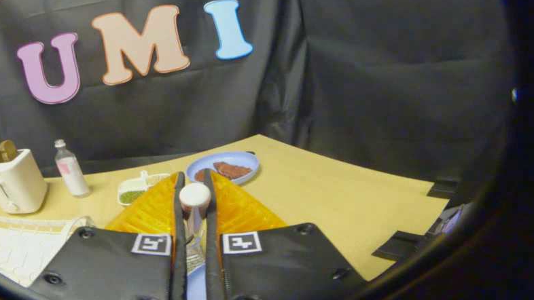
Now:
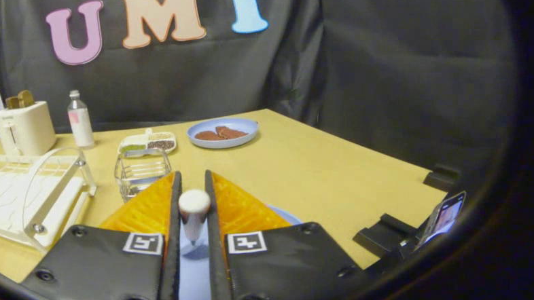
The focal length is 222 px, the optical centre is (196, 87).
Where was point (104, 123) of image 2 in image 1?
[92, 162]
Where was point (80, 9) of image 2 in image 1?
[53, 42]
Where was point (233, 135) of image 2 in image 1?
[234, 172]
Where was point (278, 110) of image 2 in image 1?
[270, 135]
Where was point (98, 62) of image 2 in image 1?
[77, 100]
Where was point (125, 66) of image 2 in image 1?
[107, 103]
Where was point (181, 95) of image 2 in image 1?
[169, 128]
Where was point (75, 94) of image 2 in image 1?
[60, 144]
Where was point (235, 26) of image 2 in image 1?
[219, 53]
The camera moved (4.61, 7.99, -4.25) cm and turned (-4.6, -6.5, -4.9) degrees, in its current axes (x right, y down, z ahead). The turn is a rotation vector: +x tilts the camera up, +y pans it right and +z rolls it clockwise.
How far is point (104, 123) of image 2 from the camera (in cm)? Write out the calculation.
In image 1: (92, 162)
Lens distortion: too large to triangulate
Estimated depth ≈ 97.5 cm
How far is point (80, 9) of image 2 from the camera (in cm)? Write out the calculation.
In image 1: (53, 42)
Lens distortion: too large to triangulate
Estimated depth ≈ 88.7 cm
